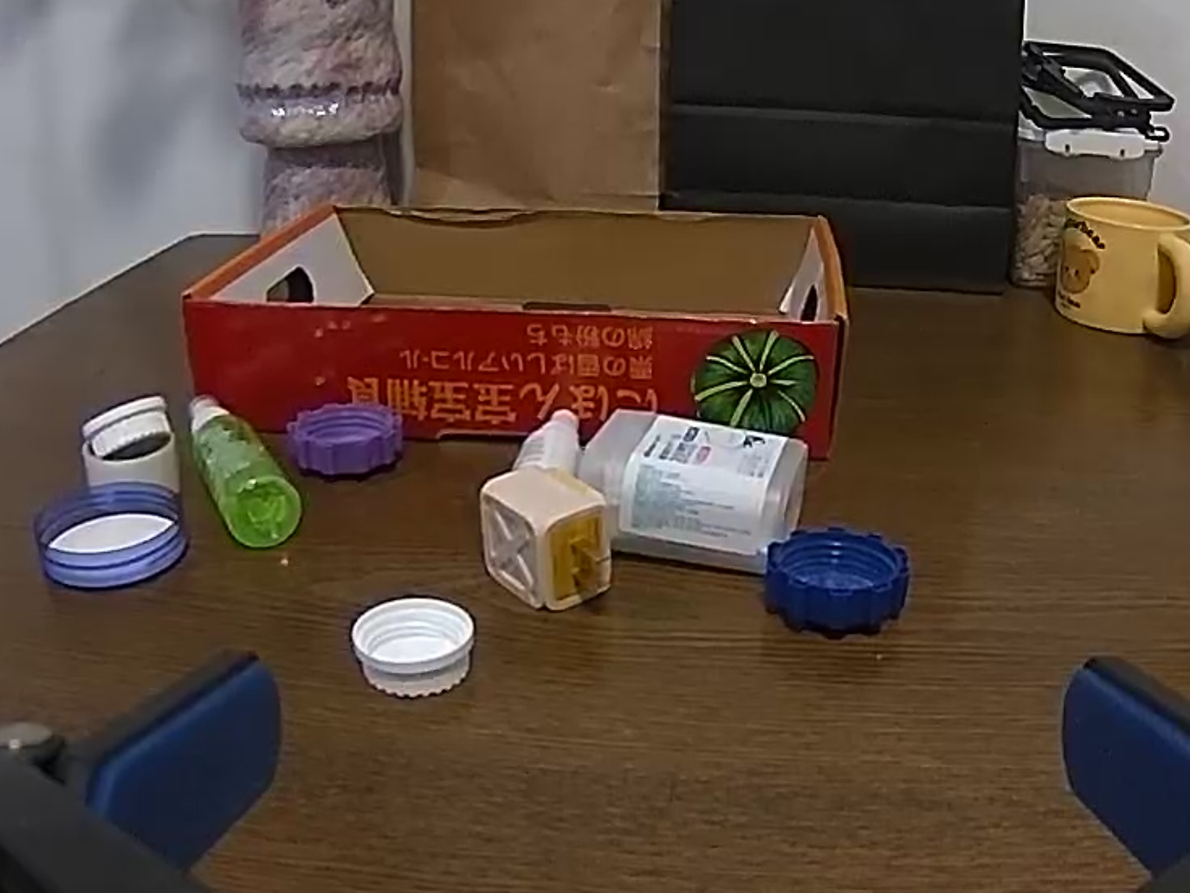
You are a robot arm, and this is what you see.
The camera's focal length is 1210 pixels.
### In a horizontally flipped copy of this photo, which side of the yellow mug would the beige plug cube at (548, 536) be on: left or right?
right

### Seen by the camera, which item is not farther right, the yellow mug or the white cap at (413, 646)?
the white cap

### For an observer opposite the camera and looking at it, does the wide blue-rimmed lid appear to the right of the beige plug cube at (548, 536)?
yes

### If you cut the picture in two and binned the half without the white jar, which half, right or left, did you bin?
right

### Which side border of the image, left or right, has more space between it and the white jar?
right

